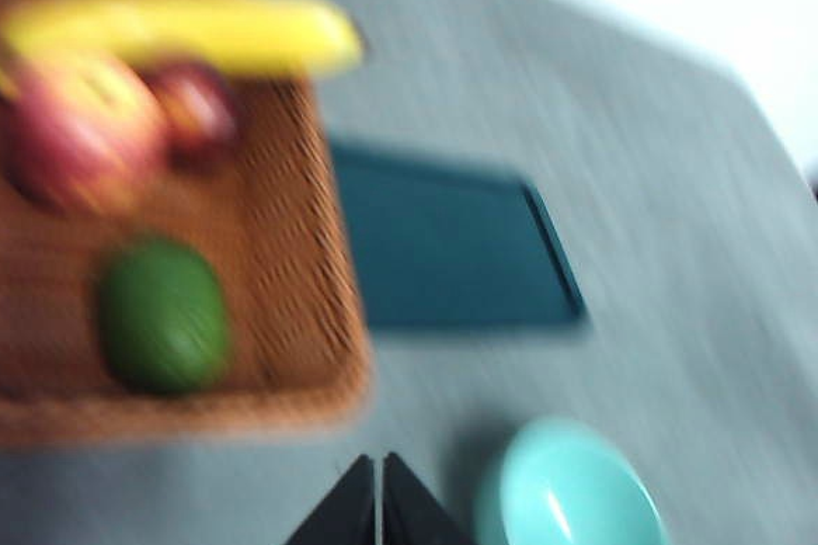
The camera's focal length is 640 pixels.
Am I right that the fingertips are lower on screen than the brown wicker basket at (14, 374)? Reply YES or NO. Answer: YES.
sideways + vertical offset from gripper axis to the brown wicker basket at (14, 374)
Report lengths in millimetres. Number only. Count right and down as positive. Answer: [-163, 51]
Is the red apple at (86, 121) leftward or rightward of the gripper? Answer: left
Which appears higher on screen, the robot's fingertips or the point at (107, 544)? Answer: The robot's fingertips.
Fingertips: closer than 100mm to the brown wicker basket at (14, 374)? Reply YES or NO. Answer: NO.
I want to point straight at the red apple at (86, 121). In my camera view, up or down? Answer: up
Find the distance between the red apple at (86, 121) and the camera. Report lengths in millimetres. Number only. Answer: 284
